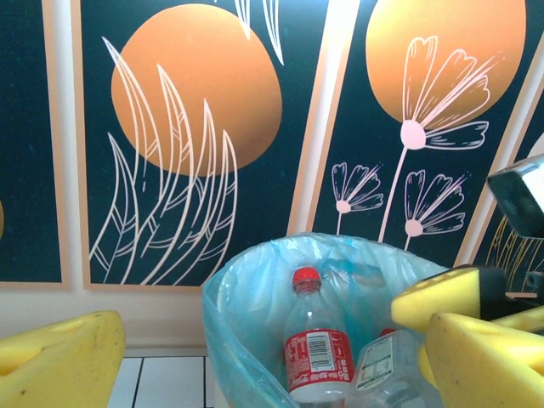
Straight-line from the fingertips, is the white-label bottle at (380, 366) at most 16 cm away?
no
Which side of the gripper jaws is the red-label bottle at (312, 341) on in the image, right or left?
right
